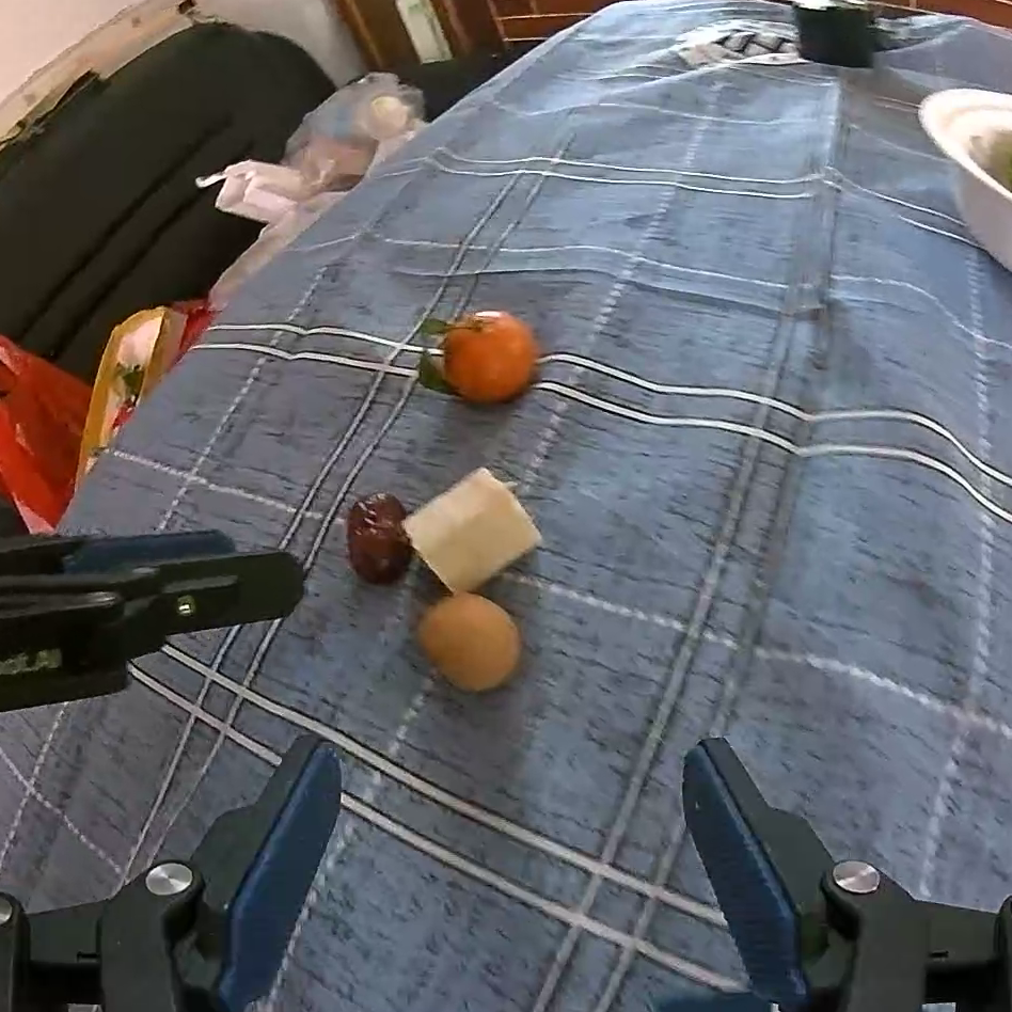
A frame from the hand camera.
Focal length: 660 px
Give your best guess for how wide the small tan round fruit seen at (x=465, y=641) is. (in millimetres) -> 30 millimetres
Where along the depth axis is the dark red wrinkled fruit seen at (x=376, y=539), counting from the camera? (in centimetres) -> 20.9 centimetres
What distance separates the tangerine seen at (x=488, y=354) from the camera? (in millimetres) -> 224 millimetres
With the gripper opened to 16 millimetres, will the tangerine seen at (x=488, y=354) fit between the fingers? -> no
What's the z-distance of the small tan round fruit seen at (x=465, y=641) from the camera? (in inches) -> 7.1 inches
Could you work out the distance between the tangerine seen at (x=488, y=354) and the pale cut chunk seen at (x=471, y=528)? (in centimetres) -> 7.5 centimetres
